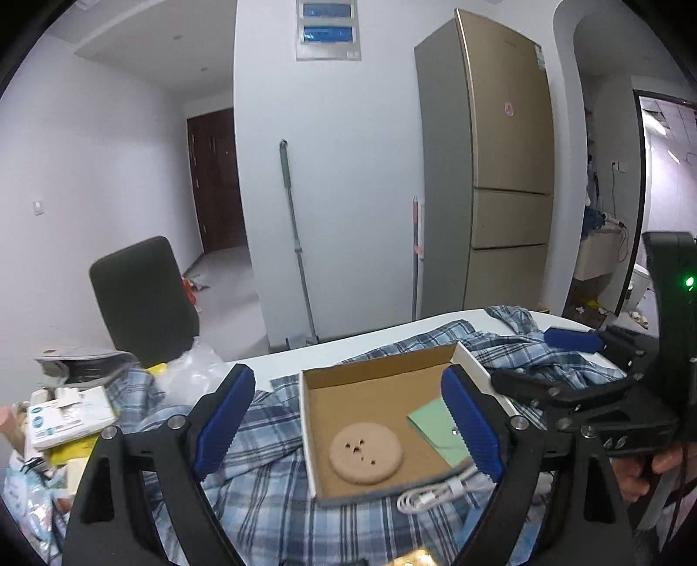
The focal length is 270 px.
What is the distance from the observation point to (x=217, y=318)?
2.062m

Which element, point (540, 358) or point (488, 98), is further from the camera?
point (488, 98)

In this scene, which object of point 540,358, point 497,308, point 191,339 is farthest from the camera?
point 191,339

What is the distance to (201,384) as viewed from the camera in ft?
1.040

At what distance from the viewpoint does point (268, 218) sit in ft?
4.109

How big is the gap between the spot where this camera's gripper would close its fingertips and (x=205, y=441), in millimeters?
81

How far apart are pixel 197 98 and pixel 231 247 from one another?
2423 mm

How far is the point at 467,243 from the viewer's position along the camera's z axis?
40.82 inches

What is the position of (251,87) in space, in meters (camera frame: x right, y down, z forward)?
(-0.469, -0.999, 0.947)

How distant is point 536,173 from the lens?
88.7 centimetres

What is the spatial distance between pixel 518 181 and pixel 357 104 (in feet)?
2.756

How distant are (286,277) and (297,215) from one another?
340 millimetres

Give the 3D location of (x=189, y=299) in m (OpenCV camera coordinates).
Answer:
(-0.674, 0.023, 0.996)

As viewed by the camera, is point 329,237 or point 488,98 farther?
point 329,237

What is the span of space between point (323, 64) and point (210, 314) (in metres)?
2.068

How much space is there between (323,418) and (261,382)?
0.425ft

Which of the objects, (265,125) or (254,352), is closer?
(265,125)

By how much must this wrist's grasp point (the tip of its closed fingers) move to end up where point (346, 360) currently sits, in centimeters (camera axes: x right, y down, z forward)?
(-0.2, 7.4, 30.1)

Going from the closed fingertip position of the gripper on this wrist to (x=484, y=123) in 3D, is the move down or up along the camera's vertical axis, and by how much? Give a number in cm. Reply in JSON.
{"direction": "up", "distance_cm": 68.3}

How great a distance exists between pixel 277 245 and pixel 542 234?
134.1 centimetres

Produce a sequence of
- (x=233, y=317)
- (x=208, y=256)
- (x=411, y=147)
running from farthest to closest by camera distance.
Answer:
(x=208, y=256), (x=233, y=317), (x=411, y=147)

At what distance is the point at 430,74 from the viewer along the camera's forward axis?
91.8cm

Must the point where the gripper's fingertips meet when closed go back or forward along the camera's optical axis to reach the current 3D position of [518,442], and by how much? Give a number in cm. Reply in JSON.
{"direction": "back", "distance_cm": 7.2}

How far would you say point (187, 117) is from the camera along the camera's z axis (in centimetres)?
270.1

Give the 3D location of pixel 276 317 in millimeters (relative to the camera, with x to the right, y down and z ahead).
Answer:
(-407, 133, 1492)

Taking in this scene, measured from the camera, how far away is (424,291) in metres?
1.560

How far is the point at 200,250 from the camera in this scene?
3544mm
